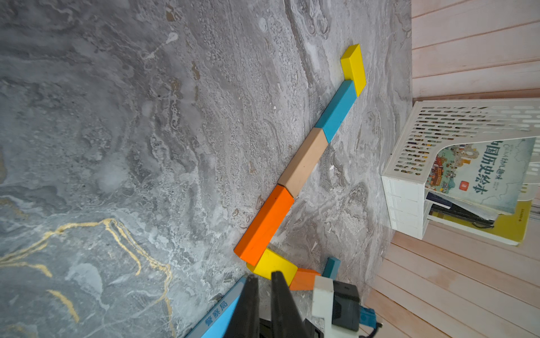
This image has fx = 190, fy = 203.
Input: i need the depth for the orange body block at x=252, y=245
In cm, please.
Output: ~20.7 cm
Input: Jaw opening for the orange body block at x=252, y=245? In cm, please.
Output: ~3.1 cm
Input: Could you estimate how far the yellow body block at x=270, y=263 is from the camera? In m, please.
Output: ~0.234 m
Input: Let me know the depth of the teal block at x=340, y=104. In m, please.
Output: ~0.265 m
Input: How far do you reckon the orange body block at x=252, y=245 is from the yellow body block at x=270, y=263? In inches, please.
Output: ~1.8 in
